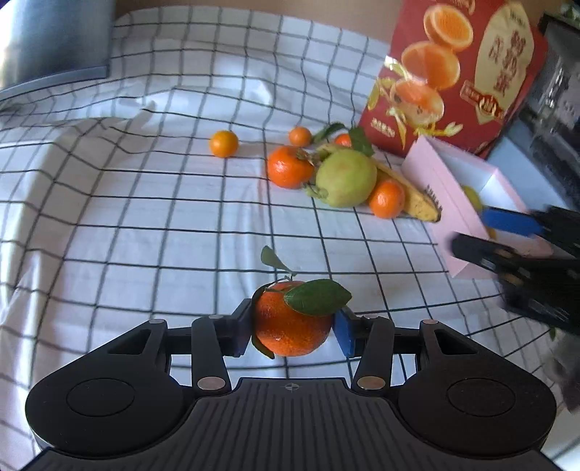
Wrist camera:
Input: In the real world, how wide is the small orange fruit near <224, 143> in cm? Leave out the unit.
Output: 3.4
